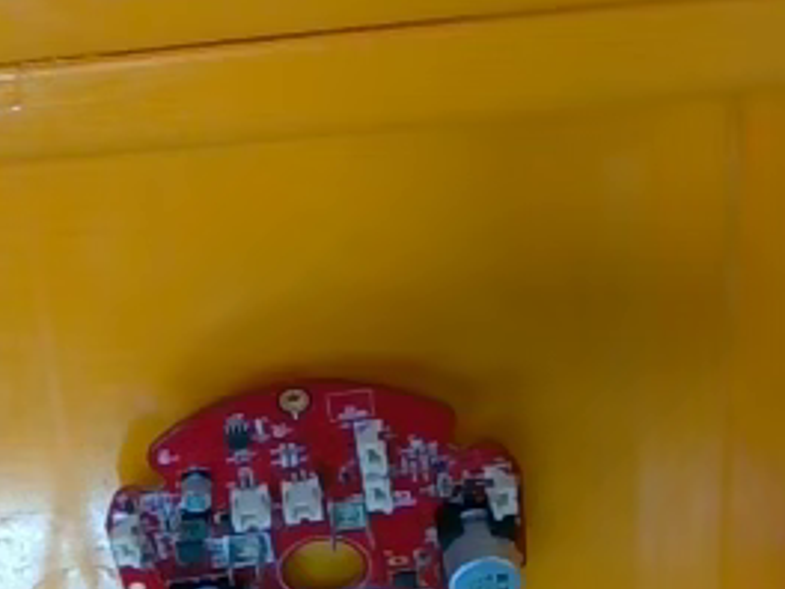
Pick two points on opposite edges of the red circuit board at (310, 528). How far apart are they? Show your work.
Physical size: about 8.8 cm
Edges: (112, 540), (518, 517)
Apparent size = sqrt((518 - 112)^2 + (540 - 517)^2) = 407 px
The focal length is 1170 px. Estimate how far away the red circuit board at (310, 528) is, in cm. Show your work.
Distance from the camera = focal length * physical size / apparent size = 1170 * 8.8 / 407 = 25.3 cm
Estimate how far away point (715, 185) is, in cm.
24.4
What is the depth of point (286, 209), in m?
0.24
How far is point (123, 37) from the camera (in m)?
0.17
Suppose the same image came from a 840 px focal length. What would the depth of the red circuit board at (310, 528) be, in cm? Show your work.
Distance from the camera = focal length * physical size / apparent size = 840 * 8.8 / 407 = 18.2 cm
